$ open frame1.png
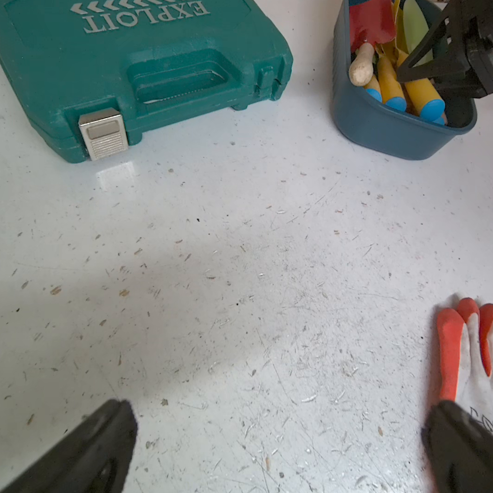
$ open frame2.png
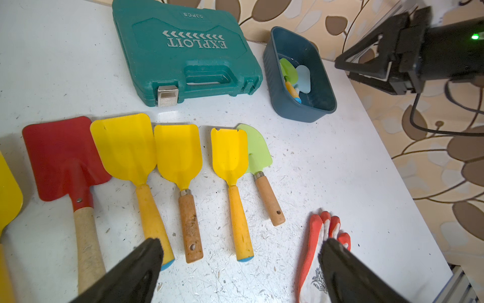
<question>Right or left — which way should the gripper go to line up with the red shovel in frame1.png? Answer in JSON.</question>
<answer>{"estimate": "right"}</answer>
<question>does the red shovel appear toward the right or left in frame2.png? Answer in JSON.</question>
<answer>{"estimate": "left"}</answer>
